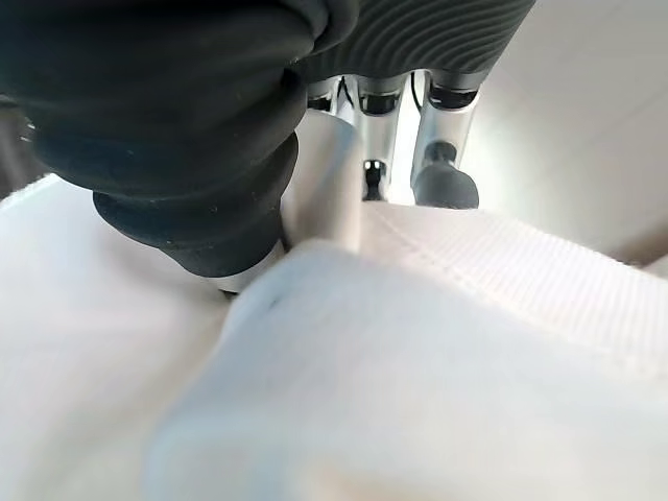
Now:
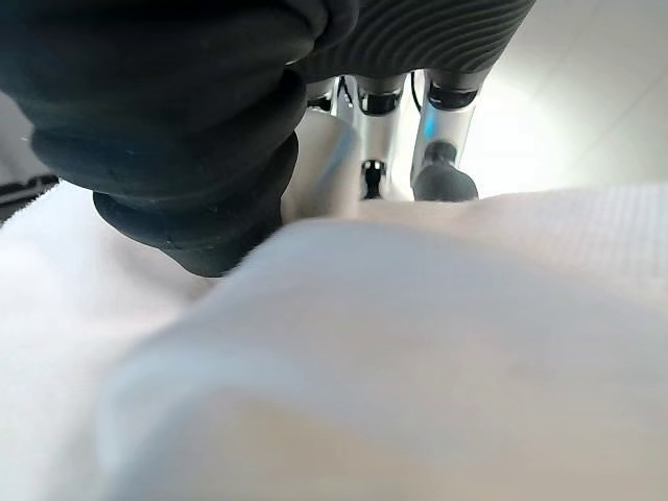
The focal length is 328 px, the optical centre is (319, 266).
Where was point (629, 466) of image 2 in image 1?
out of view
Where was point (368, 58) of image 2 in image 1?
on the gripper
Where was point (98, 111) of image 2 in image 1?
on the gripper
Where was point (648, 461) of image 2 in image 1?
out of view
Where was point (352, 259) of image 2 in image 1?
[140, 337]
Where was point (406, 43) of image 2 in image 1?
on the gripper
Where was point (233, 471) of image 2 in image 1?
out of view
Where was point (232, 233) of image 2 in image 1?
on the gripper
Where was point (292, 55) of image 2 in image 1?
on the gripper
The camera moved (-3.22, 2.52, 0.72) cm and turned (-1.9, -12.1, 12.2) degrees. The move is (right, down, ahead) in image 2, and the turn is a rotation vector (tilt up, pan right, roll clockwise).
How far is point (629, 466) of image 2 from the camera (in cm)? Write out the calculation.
Match in image 1: out of view, so can't triangulate
Depth ≈ 6.4 cm
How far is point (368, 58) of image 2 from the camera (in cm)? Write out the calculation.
Match in image 1: it moves with the camera, so can't triangulate
Depth ≈ 9.2 cm
